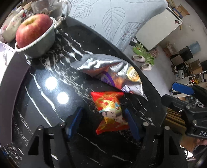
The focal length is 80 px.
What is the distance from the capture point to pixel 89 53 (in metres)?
0.151

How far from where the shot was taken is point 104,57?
0.106 meters

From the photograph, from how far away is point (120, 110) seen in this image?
103mm

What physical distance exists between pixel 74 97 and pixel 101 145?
0.329ft

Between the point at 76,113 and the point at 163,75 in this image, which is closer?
the point at 76,113

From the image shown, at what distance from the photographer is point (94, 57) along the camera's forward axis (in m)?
0.111

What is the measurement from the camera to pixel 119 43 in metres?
0.268

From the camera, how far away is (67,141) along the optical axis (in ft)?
0.198

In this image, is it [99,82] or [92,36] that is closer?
[99,82]

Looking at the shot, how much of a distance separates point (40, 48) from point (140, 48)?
57.24 inches

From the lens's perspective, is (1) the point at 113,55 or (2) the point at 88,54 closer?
(2) the point at 88,54

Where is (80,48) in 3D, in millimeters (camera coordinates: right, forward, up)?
(-48, 149, 84)

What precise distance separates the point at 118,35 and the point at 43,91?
0.291 metres

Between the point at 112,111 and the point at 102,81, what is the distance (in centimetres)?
6.2

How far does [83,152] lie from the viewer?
10.6cm

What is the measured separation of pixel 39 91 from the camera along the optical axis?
0.112 meters

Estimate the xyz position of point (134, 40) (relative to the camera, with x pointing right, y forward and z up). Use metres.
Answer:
(0.529, 1.078, 0.790)
